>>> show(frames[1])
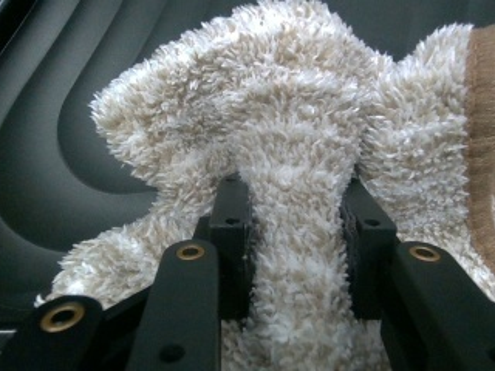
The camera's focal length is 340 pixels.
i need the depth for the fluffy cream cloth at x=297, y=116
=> 10.3 centimetres
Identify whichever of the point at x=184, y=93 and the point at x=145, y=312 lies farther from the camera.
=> the point at x=184, y=93
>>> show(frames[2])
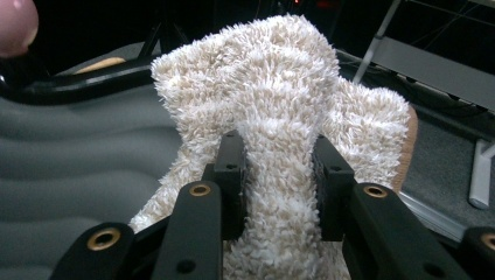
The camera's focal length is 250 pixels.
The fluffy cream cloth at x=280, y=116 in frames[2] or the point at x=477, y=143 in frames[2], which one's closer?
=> the fluffy cream cloth at x=280, y=116 in frames[2]
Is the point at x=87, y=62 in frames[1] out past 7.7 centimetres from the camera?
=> yes
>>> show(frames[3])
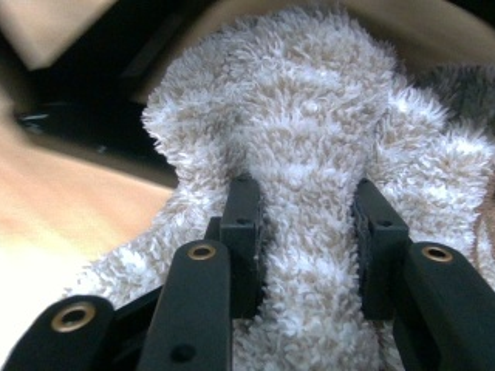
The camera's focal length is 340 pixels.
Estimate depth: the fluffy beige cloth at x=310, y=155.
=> 9.4 centimetres
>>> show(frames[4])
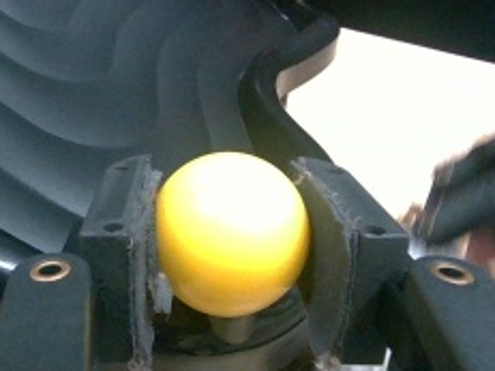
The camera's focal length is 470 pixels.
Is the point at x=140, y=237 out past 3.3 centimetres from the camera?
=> yes
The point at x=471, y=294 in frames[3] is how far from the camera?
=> 5.6 centimetres
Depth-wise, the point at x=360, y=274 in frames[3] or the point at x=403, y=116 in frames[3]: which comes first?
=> the point at x=360, y=274 in frames[3]
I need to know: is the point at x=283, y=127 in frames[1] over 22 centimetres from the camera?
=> no
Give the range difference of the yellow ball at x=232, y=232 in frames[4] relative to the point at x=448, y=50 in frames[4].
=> -52.1 centimetres
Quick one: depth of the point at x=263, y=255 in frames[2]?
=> 7.8 centimetres
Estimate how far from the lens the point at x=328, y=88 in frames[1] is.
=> 10.3 centimetres
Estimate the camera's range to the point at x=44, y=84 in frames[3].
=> 15.9 centimetres
